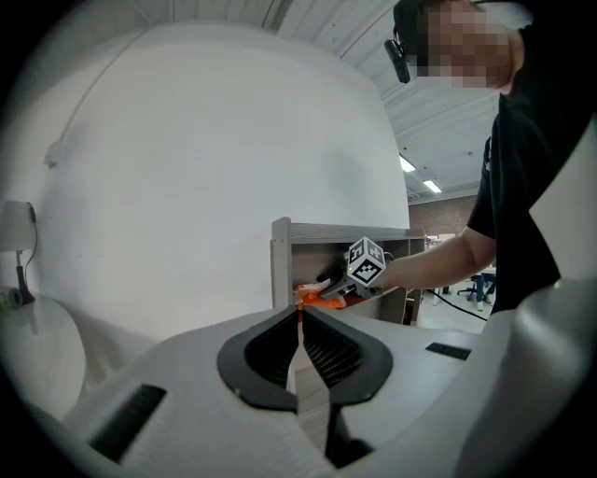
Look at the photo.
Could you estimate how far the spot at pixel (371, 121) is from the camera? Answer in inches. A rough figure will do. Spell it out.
Twenty-nine inches
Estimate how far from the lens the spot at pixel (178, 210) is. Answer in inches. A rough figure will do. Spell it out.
Thirteen inches
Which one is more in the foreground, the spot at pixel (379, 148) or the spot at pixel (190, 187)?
The spot at pixel (190, 187)
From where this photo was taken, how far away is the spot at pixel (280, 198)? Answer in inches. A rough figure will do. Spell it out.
Eighteen inches
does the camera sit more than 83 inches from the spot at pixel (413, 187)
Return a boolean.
True
